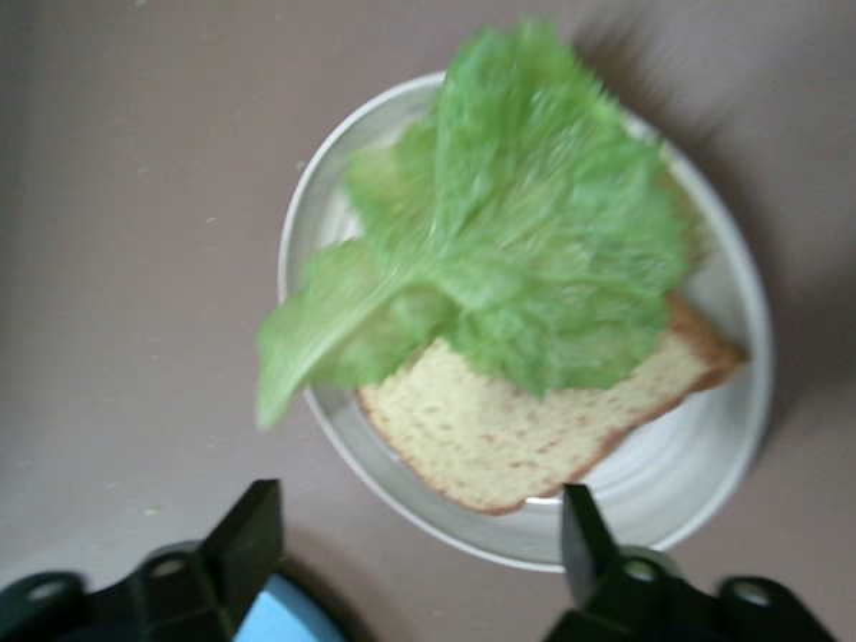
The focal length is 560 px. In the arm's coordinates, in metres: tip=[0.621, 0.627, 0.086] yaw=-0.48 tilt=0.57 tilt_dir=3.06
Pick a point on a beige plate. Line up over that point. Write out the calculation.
Beige plate: pixel (730, 427)
Spot straight below the gripper: (510, 413)
Error right in the image ≈ 0.074 m
Error up in the image ≈ 0.009 m, ignoring height (the point only appears below the landing spot because of the viewpoint)
Image right, in the arm's axes = (cos(yaw), sin(yaw)) = (cos(-0.48), sin(-0.48)) = (0.887, -0.462)
Image up, in the arm's axes = (-sin(yaw), cos(yaw)) = (0.462, 0.887)
Move = error right × image right + error up × image up = 0.074 × (0.887, -0.462) + 0.009 × (0.462, 0.887) = (0.070, -0.026) m
New position = tip + move = (0.621, 0.627) + (0.070, -0.026) = (0.691, 0.601) m
Distance to move = √(0.070² + (-0.026)²) = 0.075 m
Lined up before the move (within 0.02 m)? 0.075 ≥ 0.02, so no
